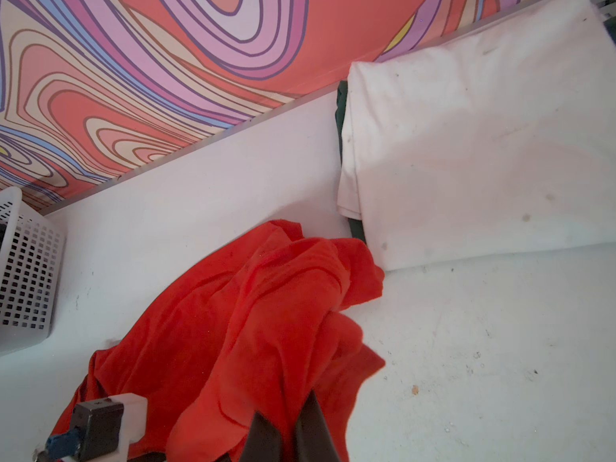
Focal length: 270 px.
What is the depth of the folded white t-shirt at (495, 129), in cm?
27.7
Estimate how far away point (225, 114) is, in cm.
47.1
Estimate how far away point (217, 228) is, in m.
0.401
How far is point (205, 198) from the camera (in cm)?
43.0
